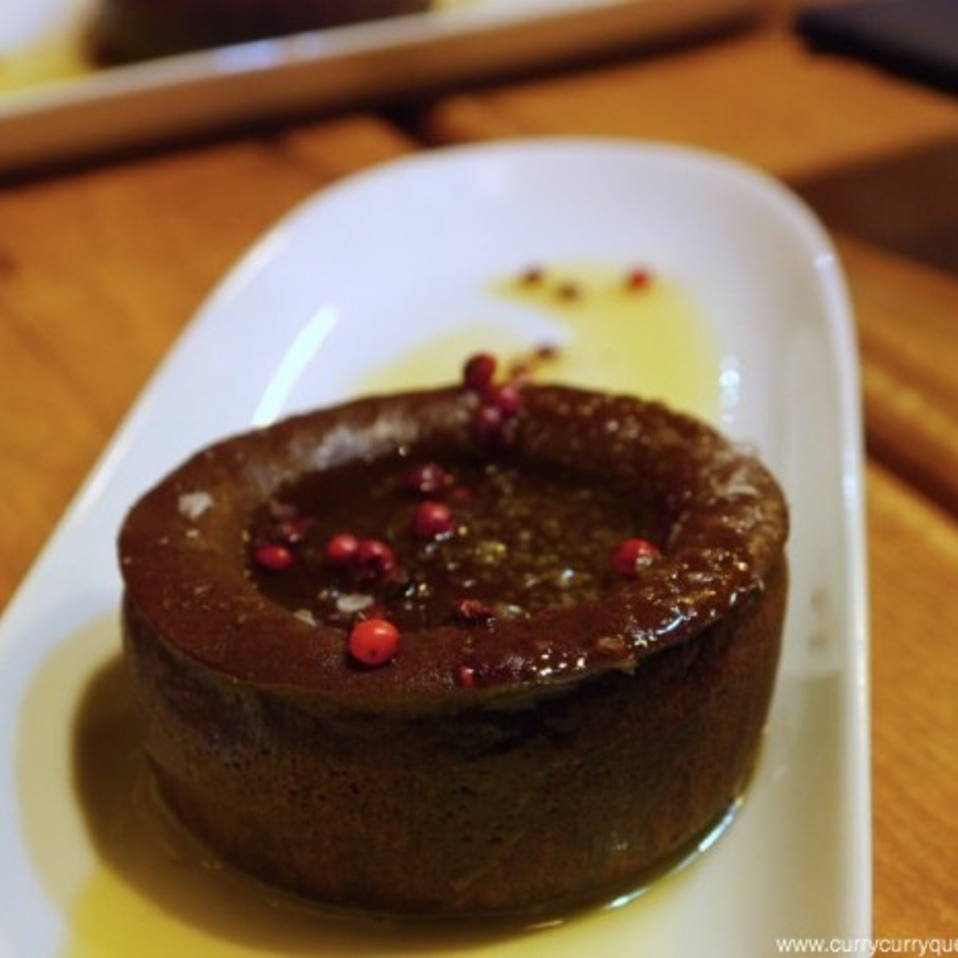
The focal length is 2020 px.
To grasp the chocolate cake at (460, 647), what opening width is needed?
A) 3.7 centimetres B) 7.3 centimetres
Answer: B
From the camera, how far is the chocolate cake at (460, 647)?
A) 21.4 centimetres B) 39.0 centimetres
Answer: A
